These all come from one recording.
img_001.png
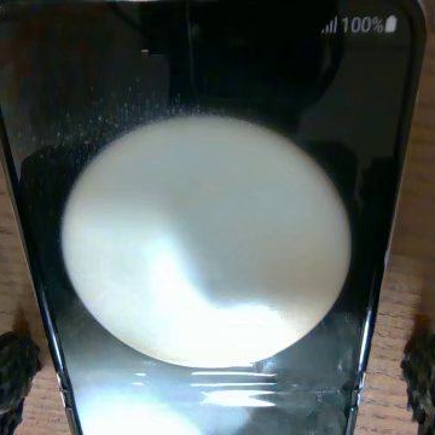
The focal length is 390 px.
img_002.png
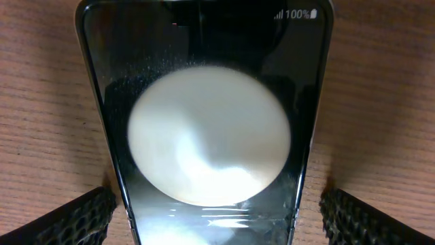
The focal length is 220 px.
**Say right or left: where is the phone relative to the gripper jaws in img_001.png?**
left

